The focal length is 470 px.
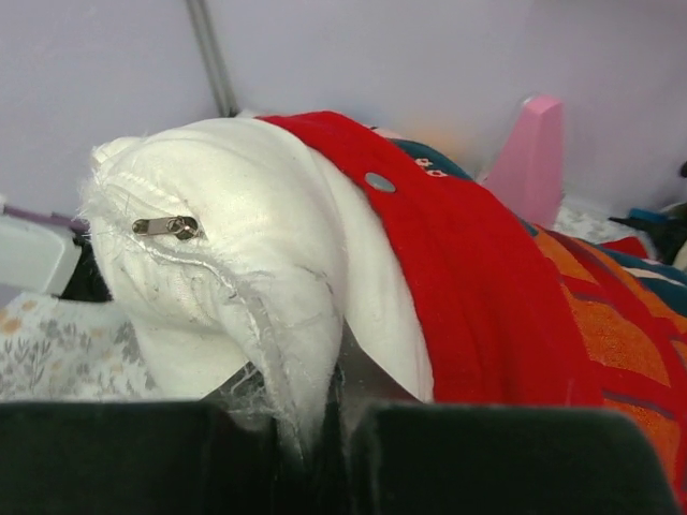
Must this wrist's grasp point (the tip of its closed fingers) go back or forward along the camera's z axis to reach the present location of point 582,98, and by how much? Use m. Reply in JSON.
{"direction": "forward", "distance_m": 0.479}

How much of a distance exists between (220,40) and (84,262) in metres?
0.645

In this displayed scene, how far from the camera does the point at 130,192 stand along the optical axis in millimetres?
122

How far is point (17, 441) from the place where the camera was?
31mm

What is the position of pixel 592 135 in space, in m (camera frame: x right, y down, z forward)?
(0.341, -0.167, 0.657)

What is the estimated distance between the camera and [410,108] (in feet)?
2.546

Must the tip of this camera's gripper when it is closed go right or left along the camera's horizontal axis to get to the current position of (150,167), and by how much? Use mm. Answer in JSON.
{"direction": "left", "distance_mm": 42}

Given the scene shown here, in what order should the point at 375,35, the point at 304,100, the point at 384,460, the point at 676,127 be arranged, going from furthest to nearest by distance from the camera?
1. the point at 304,100
2. the point at 375,35
3. the point at 676,127
4. the point at 384,460

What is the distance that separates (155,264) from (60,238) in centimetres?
31.0

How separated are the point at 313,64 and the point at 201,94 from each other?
0.266m

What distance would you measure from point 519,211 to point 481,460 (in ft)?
2.143

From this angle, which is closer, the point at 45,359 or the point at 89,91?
the point at 45,359

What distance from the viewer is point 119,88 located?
0.763 metres

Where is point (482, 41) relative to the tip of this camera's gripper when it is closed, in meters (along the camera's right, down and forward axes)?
(0.197, -0.313, 0.492)

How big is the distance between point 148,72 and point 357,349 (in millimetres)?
854

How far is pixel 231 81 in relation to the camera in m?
0.946

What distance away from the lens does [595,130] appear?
65.0 centimetres

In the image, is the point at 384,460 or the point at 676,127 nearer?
the point at 384,460

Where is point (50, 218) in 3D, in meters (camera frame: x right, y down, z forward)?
(-0.256, -0.034, 0.389)

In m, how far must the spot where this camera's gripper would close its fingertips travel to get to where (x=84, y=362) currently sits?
0.574

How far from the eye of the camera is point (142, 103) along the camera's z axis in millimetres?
814

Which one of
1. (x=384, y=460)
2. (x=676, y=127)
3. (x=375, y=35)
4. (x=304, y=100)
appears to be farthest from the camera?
(x=304, y=100)

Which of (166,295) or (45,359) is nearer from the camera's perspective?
(166,295)

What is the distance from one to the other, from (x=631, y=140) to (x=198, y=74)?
2.463 feet

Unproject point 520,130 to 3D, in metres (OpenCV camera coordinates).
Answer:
(0.216, -0.156, 0.585)

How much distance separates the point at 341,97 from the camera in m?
0.832

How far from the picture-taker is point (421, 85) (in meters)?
0.736
